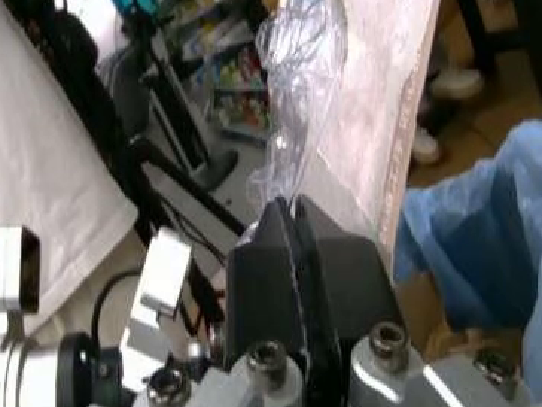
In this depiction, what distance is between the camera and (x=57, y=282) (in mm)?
624

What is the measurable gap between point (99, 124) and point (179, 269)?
0.668 meters

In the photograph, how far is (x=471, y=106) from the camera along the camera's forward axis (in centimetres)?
215.5

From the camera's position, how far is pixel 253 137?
3544 mm

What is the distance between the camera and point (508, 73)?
213.7cm

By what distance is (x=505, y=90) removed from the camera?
2072 millimetres

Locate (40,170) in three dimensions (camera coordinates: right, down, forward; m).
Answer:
(-0.300, -0.032, 0.611)

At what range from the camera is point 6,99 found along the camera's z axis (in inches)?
23.81

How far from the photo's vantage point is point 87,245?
2.094 feet

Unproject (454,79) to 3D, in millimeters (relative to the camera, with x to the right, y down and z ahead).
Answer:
(728, -367, 1986)

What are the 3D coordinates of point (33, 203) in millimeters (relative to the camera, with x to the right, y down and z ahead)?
(-308, 0, 605)

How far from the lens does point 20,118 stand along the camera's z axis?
609mm

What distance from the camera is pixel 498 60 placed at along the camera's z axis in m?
2.268
